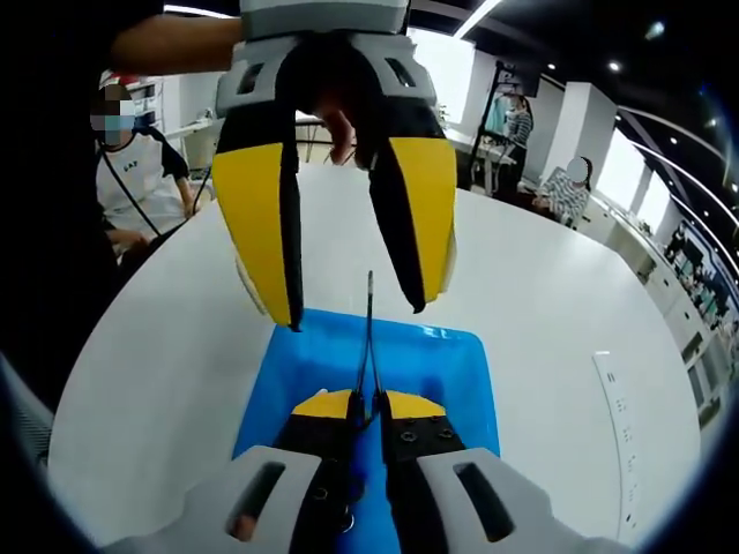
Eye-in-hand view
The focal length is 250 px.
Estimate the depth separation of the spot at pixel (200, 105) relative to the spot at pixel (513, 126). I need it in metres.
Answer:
approximately 1.203 metres
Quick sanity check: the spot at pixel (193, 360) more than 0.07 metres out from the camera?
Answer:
yep
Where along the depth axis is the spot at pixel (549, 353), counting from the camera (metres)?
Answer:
approximately 0.198 metres
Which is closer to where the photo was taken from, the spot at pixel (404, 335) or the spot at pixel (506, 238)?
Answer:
the spot at pixel (404, 335)
